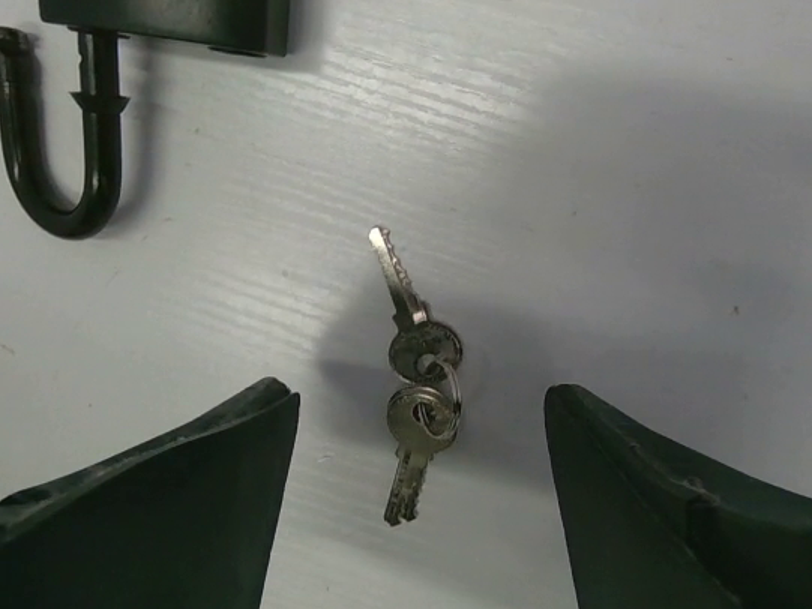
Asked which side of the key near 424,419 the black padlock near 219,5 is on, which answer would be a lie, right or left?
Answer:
Right.
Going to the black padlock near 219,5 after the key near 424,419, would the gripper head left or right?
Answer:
Left.
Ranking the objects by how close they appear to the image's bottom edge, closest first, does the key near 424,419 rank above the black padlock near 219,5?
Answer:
Yes.
